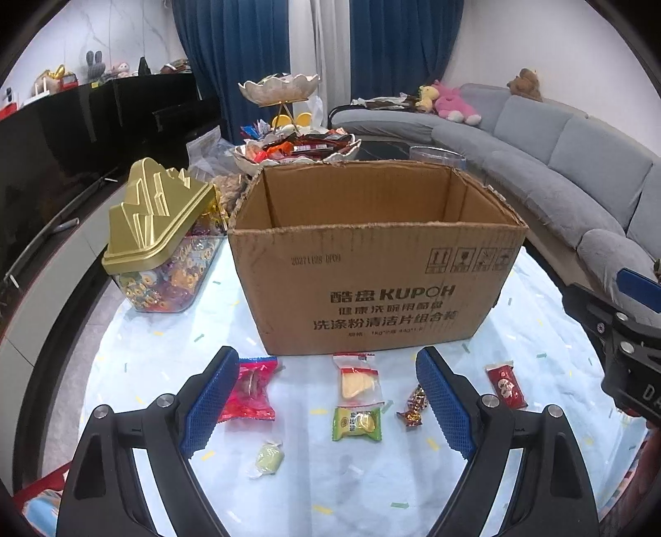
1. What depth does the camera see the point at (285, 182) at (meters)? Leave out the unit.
0.271
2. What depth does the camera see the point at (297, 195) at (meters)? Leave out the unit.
0.283
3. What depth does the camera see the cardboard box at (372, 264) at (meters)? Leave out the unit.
0.173
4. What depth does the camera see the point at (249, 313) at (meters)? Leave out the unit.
0.302
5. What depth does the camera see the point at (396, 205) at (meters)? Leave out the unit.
0.296
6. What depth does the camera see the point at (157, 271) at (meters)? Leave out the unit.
0.258
